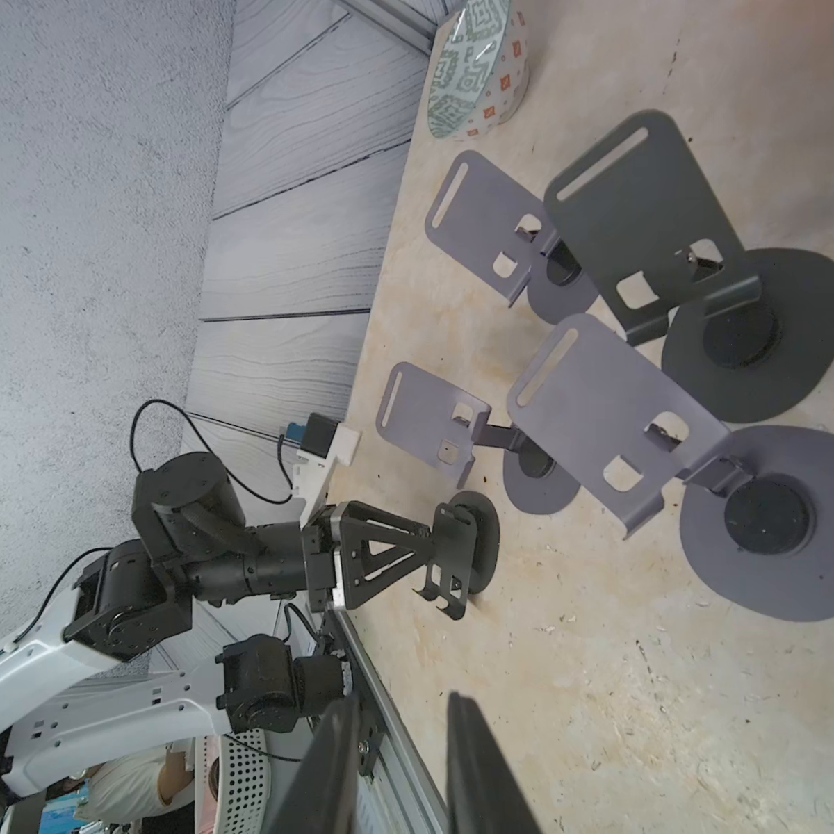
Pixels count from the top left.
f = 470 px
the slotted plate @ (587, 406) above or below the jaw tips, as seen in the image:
above
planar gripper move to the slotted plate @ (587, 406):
right: 8 centimeters and up: 1 centimeter
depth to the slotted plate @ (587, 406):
21 centimeters
